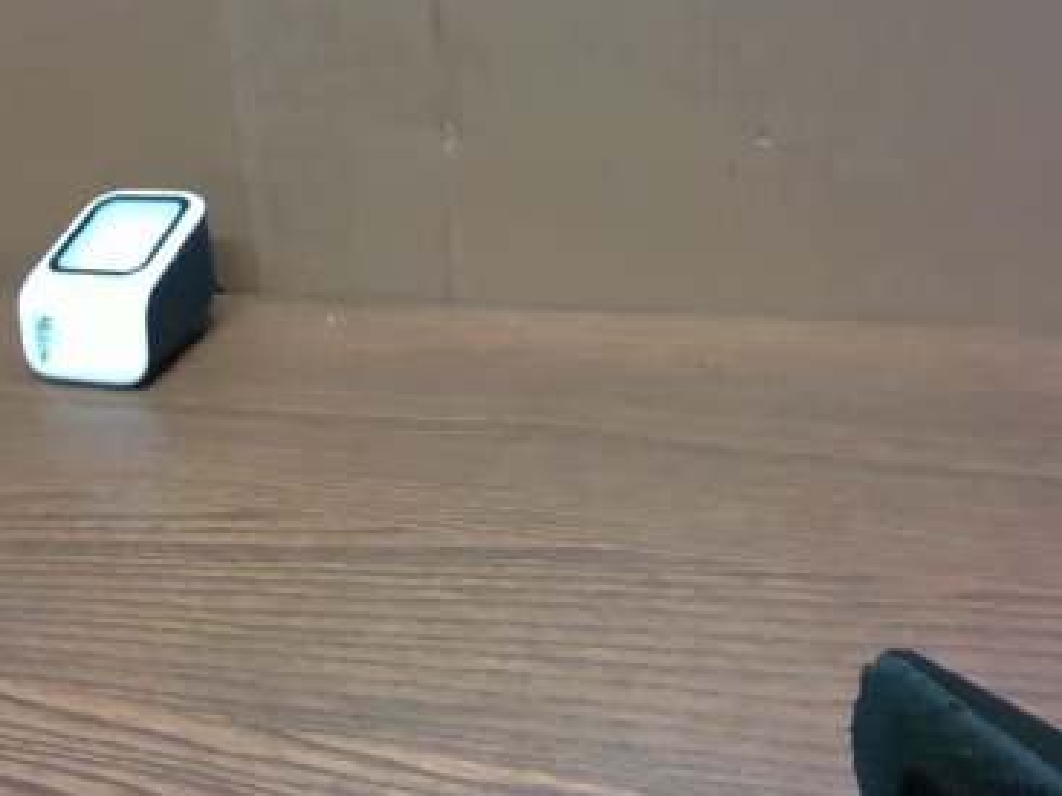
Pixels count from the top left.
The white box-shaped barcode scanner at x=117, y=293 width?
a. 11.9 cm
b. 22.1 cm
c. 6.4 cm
a
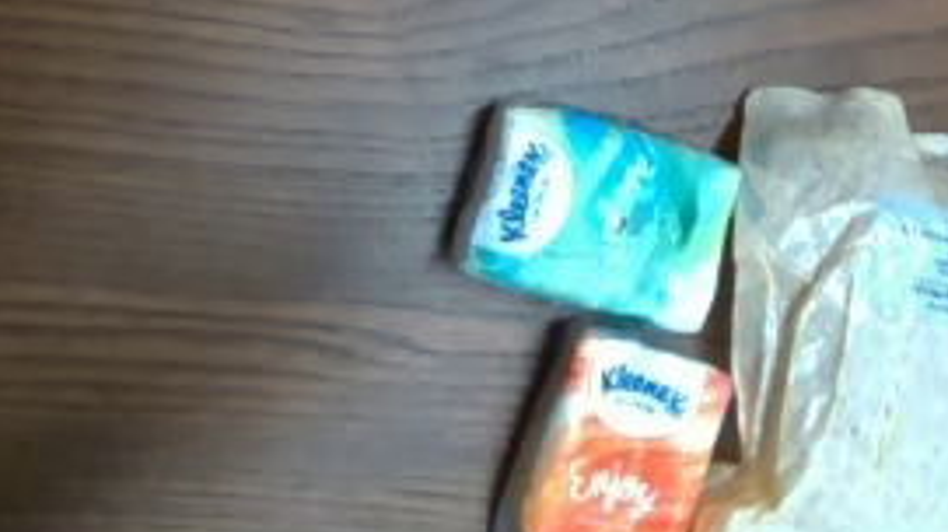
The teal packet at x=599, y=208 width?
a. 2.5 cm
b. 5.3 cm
b
